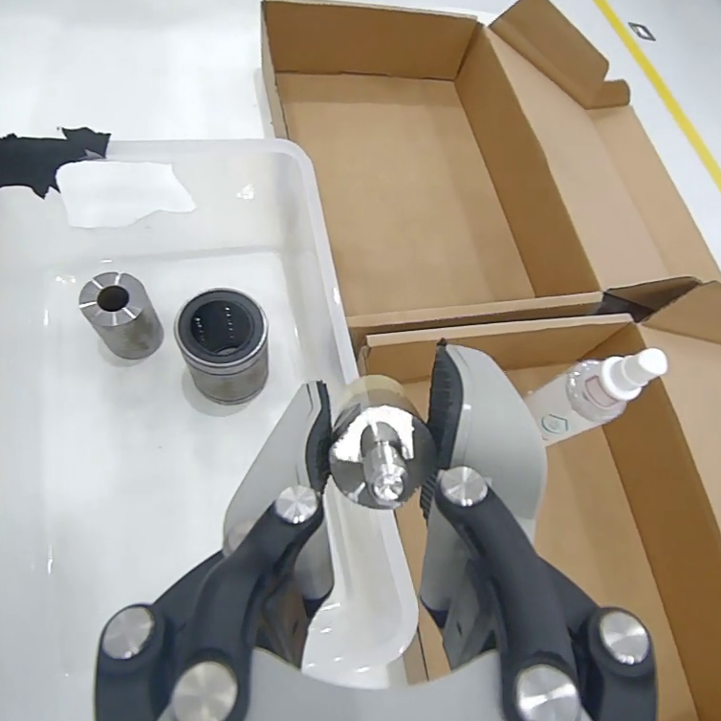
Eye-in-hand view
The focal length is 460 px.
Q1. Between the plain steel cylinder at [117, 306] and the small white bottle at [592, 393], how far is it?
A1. ~29.9 cm.

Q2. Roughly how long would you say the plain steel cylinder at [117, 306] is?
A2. ~5.8 cm.

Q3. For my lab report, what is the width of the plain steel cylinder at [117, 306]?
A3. ~3.6 cm.

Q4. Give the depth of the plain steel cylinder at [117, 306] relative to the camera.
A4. ~28.8 cm.

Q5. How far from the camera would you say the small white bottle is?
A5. ~26.6 cm.

